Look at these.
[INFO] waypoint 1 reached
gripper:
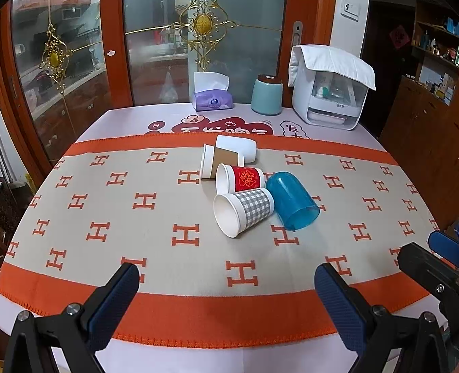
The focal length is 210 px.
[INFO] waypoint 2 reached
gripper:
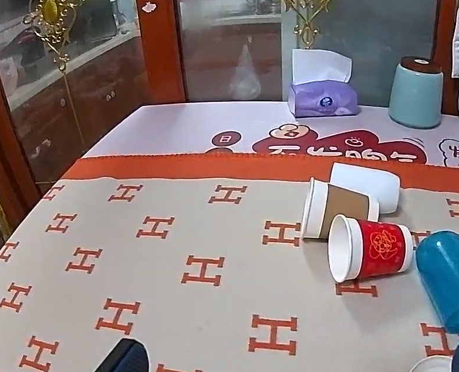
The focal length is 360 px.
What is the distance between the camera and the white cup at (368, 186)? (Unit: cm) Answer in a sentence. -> The white cup at (368, 186) lies at roughly 43.0cm from the camera.
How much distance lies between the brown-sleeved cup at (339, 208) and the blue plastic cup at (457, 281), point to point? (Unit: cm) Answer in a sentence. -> distance from the brown-sleeved cup at (339, 208) to the blue plastic cup at (457, 281) is roughly 15.6cm
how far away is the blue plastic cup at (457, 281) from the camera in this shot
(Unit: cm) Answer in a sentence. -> Judging by eye, the blue plastic cup at (457, 281) is 28.2cm from the camera.
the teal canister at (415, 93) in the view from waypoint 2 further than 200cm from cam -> No.
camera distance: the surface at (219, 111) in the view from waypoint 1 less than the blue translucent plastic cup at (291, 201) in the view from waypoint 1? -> No.
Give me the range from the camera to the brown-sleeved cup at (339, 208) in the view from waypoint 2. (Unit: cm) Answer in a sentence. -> The distance between the camera and the brown-sleeved cup at (339, 208) in the view from waypoint 2 comes out to 39.2cm.
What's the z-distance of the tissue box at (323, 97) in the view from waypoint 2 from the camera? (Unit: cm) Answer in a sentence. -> The range from the camera to the tissue box at (323, 97) in the view from waypoint 2 is 71.8cm.
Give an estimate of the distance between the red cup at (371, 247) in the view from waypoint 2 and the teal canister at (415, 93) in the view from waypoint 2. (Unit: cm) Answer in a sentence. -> A straight line from the red cup at (371, 247) in the view from waypoint 2 to the teal canister at (415, 93) in the view from waypoint 2 would be 45.1cm long.
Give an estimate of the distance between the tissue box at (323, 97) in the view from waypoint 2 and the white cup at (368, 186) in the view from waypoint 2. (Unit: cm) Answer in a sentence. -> The estimated distance from the white cup at (368, 186) in the view from waypoint 2 to the tissue box at (323, 97) in the view from waypoint 2 is 34.2cm.
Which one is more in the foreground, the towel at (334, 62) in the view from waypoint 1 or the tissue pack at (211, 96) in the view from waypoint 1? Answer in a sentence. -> Between the towel at (334, 62) in the view from waypoint 1 and the tissue pack at (211, 96) in the view from waypoint 1, the one that comes first in depth is the towel.
